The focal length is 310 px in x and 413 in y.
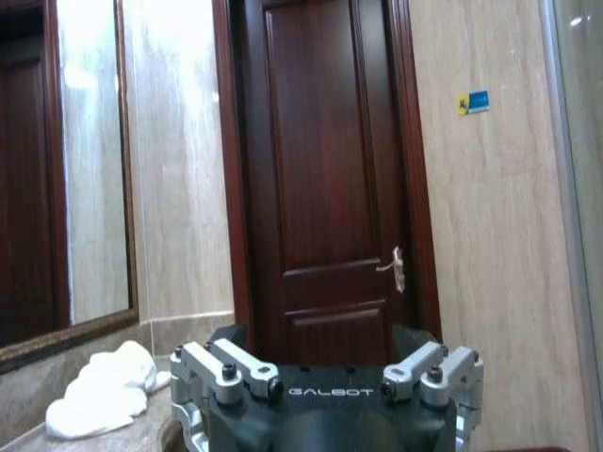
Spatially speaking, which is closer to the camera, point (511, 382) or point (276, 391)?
point (276, 391)

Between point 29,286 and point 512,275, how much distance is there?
2.075 m

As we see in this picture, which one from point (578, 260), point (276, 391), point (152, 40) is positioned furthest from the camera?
point (152, 40)

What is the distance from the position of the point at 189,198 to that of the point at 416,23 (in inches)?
43.25

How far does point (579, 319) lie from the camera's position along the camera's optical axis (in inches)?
44.64

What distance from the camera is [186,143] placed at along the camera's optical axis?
134.0 cm

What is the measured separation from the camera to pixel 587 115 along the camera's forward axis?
1.177 meters

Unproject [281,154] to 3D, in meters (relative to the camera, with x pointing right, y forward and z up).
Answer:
(-0.113, 1.392, 0.245)

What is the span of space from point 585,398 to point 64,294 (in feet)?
6.821

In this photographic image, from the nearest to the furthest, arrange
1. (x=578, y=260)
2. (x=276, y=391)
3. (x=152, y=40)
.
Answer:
(x=276, y=391) < (x=578, y=260) < (x=152, y=40)

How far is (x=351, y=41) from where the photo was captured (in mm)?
1387

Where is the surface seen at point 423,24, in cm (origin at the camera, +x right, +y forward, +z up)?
(48.2, 126.8, 62.7)

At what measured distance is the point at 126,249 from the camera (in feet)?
3.863

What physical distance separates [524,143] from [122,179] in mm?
1582

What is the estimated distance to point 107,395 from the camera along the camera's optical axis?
0.784 meters

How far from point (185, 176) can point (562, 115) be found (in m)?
1.519

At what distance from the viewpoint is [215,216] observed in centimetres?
130.8

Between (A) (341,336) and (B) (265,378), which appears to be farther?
(A) (341,336)

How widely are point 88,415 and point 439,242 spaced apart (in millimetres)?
1197

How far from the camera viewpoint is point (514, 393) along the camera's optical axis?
116.6 cm

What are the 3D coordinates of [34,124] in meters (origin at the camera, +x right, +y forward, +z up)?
(-1.282, 1.449, 0.360)

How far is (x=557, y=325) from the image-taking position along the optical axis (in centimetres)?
116.3
